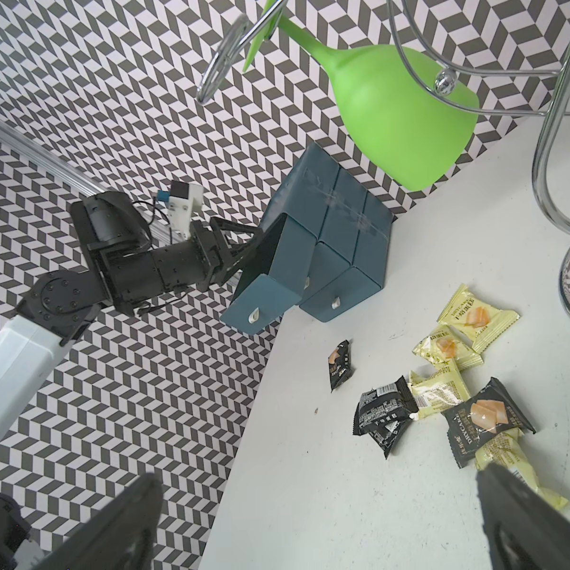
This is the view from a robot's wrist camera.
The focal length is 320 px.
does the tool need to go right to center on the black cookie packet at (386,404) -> yes
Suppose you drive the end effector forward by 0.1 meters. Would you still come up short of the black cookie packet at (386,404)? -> yes
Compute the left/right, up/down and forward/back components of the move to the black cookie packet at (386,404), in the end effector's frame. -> right: 0.098 meters, down: 0.185 meters and forward: 0.221 meters
